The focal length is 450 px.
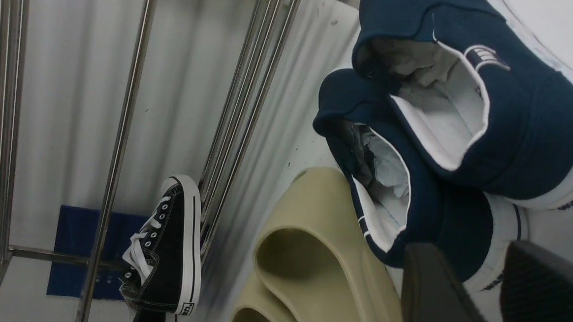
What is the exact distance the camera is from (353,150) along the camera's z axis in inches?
13.82

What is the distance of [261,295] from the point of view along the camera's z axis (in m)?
0.440

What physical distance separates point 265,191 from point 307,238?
0.729 feet

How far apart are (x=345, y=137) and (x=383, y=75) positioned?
0.177 feet

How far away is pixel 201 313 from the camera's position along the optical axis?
87.1 centimetres

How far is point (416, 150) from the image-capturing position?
276mm

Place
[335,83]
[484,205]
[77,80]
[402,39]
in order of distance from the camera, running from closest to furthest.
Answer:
1. [484,205]
2. [402,39]
3. [335,83]
4. [77,80]

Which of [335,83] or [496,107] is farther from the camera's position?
[335,83]

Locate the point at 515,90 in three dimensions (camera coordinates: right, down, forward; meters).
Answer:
(0.109, -0.033, 0.214)

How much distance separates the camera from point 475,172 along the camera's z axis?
0.722ft

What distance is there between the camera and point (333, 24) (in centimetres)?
55.2

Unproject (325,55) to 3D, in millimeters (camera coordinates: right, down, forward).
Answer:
(48, -130, 557)

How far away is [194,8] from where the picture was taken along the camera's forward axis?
29.07 inches

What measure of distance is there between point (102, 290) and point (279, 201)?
1.941ft

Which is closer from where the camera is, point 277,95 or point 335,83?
point 335,83

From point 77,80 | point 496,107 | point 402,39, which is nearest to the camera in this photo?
point 496,107

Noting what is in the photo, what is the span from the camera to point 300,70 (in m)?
0.627

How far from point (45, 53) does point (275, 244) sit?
531 millimetres

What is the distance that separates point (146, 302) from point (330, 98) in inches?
16.97

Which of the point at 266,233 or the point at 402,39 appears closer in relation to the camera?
the point at 402,39

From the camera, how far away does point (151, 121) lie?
822 mm

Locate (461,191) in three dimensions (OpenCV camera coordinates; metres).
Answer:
(0.099, 0.017, 0.254)

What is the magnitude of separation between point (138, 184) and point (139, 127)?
12.4cm
